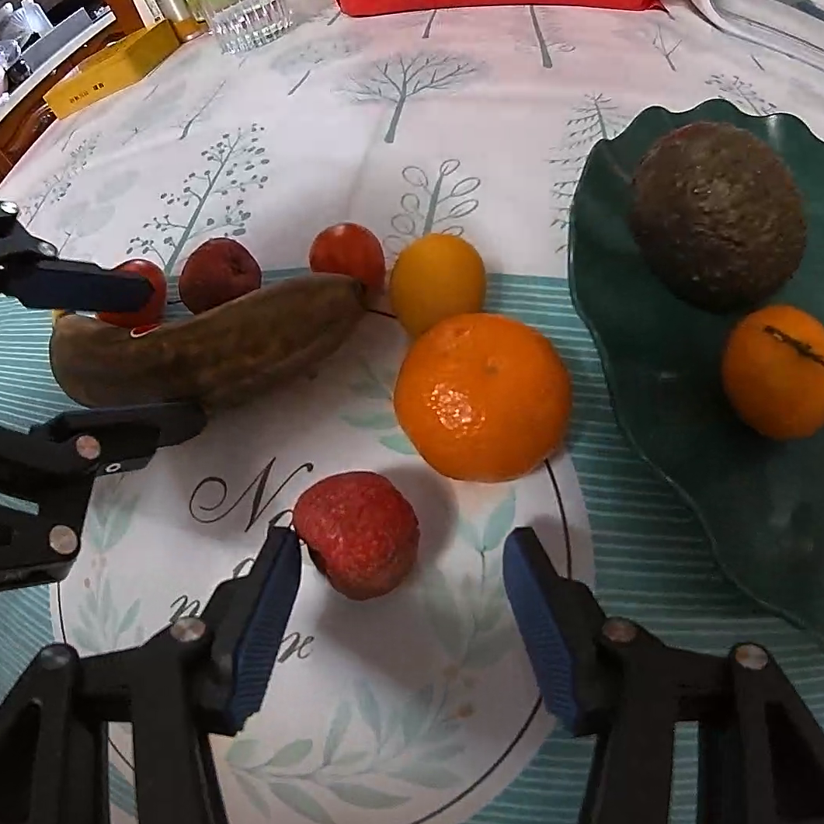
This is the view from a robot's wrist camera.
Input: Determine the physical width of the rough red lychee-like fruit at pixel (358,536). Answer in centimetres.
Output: 2.8 centimetres
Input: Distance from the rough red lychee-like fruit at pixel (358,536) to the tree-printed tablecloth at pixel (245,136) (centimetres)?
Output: 25.9 centimetres
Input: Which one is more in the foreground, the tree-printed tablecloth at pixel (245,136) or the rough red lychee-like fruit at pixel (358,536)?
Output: the rough red lychee-like fruit
